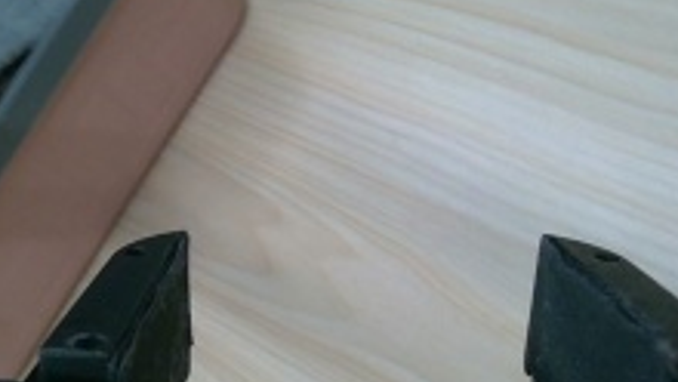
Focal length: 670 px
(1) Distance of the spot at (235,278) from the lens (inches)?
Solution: 11.0 in or so.
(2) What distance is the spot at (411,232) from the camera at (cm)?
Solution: Roughly 25.7 cm.
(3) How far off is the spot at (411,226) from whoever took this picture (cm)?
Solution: That's 25.8 cm.
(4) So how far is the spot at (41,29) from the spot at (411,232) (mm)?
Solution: Looks like 177 mm.
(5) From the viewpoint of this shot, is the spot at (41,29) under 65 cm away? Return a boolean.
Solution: true
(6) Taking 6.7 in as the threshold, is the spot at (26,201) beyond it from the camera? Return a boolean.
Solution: true
